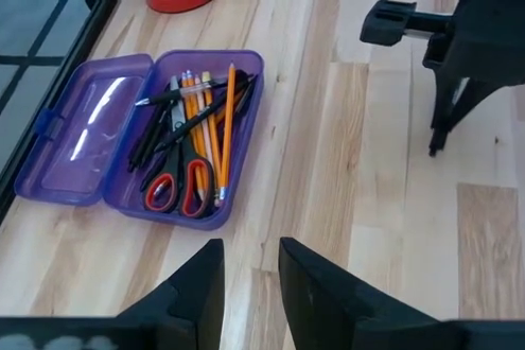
Relative to the hand, does the lid at [80, 128] fall on the left or right? Reply in plain English.
I'd say left.

Gripper aimed at the scissors at [172, 184], within 30 mm? (yes/no)
no

The gripper needs to line up with the purple supply box at [73, 174]; what side-to-side move does that take? Reply in plain English.
Looks like 195 mm left.

